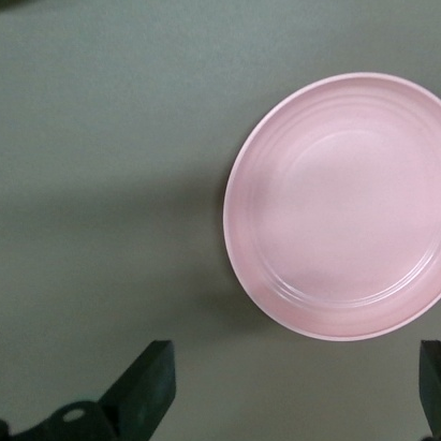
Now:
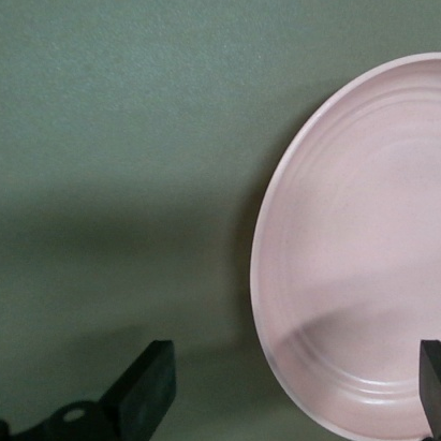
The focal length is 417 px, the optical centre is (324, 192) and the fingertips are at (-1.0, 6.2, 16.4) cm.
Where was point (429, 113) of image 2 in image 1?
[361, 112]
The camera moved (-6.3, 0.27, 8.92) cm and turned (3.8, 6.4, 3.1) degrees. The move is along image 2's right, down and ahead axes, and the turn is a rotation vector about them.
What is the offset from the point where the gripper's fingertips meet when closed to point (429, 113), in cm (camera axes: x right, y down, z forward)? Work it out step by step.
Match in image 1: (361, 112)
Lens distortion: small
Corrected for the turn = (361, 112) rotated by (-3.8, -6.4, -3.1) degrees = (311, 140)
Shift in x = 311 - 429 = -118 px
Pixels from centre = 311 - 324 = -13 px
Depth = (focal length * move right - pixels from centre * move ahead) / shift = (417 * (-6.3) - (-13) * 8.92) / (-118) = (-2627.1 - (-115.96)) / (-118) = -2511.14 / (-118) = 21.3 cm
Right of the camera = (x - centre x) * depth / focal length = (429 - 324) * 21.3 / 417 = 5.4 cm
Down from the camera = (y - centre y) * depth / focal length = (113 - 192) * 21.3 / 417 = -4.0 cm
From the fingertips = (right, down, depth) - fingertips = (5.4, -4.0, 21.3) - (-1.0, 6.2, 16.4) = (6.4, -10.2, 4.9) cm
Is that point where the fingertips would close? no
